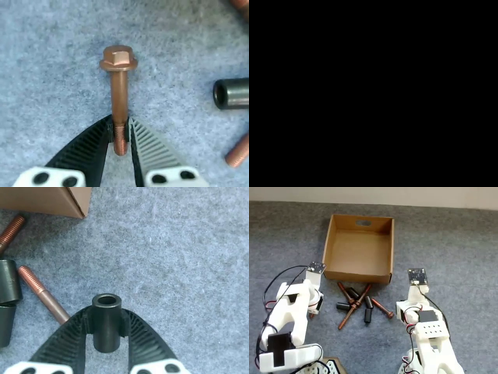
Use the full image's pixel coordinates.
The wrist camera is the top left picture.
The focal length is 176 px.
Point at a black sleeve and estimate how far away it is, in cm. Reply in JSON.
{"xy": [233, 94], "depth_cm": 9.3}
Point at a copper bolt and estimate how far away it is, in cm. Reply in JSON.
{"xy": [118, 83], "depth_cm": 9.2}
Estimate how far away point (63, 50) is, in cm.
9.0
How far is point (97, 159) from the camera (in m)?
0.090
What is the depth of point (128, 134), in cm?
10.9
